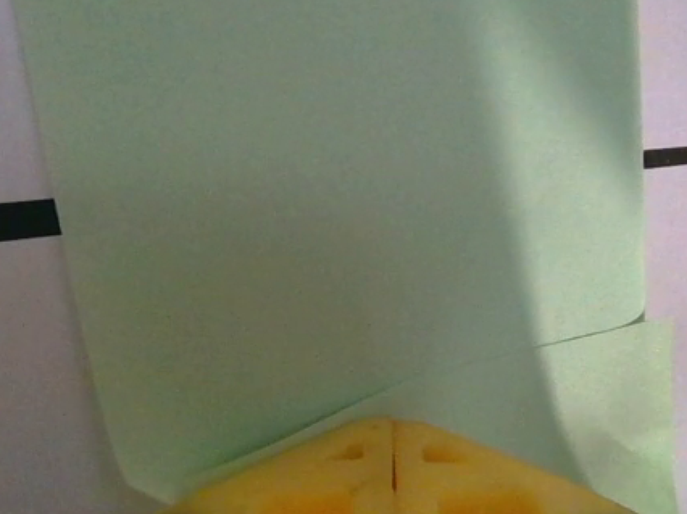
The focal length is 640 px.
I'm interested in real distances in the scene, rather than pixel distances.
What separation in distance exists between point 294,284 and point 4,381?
0.035 meters

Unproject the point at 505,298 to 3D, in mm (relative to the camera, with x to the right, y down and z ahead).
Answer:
(28, 7, 109)

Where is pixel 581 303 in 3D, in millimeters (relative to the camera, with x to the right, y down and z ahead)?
(46, 9, 121)

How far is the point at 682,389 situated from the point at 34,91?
0.142m

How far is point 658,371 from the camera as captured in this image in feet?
0.448

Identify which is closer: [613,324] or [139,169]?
[139,169]

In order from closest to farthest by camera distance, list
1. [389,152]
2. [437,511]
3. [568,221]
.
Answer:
1. [437,511]
2. [389,152]
3. [568,221]

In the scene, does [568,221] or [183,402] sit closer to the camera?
[183,402]

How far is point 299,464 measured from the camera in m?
0.078

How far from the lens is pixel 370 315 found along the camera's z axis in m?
0.094

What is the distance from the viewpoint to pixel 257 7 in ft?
0.263

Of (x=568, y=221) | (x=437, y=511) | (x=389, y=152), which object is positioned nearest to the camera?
(x=437, y=511)

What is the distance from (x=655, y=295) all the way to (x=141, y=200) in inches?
4.30

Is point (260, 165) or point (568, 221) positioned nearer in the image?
point (260, 165)

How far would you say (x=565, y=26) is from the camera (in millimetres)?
112

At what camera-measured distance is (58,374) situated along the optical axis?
72 mm

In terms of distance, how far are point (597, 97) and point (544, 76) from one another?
0.051ft

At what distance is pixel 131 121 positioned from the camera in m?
0.073

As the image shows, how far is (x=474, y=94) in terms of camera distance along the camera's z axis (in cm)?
10.1

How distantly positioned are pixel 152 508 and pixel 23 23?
0.057 meters

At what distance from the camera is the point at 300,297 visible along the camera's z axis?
0.087 m

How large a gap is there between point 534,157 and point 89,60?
74mm

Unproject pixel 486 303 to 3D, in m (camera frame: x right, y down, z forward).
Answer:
(0.024, 0.008, 0.107)
